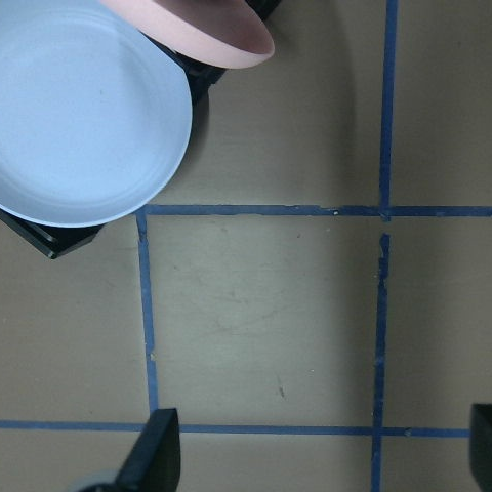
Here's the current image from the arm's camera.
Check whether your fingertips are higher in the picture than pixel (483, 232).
No.
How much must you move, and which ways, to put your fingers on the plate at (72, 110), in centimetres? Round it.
Left: 20 cm, then up: 15 cm, then forward: 28 cm.
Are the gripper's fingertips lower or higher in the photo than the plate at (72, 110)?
Lower.
